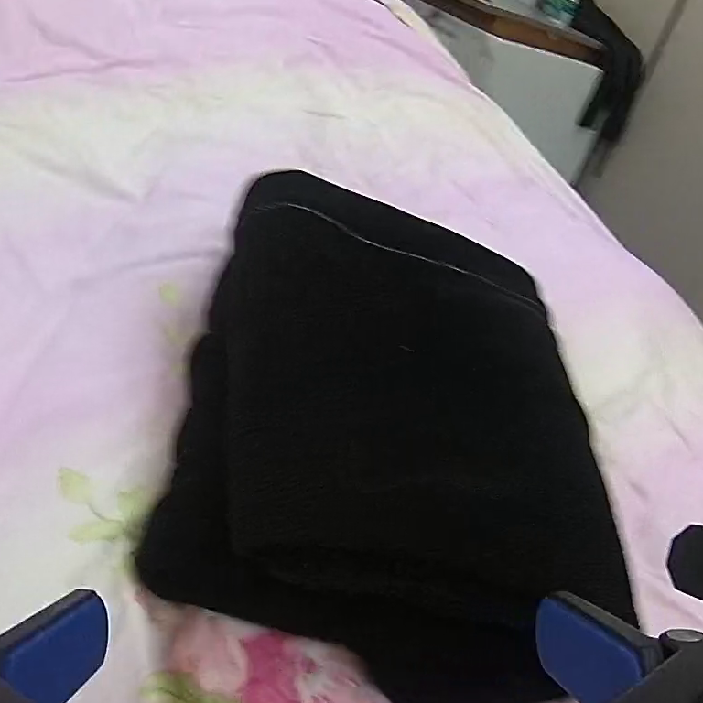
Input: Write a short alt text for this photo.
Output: A folded black piece of fabric lies on a pastel floral sheet, with a gripper's blue-padded fingers at the bottom edge.
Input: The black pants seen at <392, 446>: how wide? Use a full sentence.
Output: The real-world width of the black pants seen at <392, 446> is close to 0.239 m.
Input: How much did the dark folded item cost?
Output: The photo doesn't show a price, so I can't tell what it cost.
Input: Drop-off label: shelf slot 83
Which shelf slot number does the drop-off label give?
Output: The label gives shelf slot 83.
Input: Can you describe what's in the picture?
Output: A black folded cloth item rests on a pink, cream and lilac sheet with flowers and leaves, with two blue gripper pads in the lower corners and a pale piece of furniture with a brown top in the background.
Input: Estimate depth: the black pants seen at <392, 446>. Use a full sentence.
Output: From the viewpoint of this photo, the black pants seen at <392, 446> is 0.286 m away.
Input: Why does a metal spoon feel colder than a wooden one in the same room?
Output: Metal conducts heat away from your hand faster than wood does, so it feels colder.
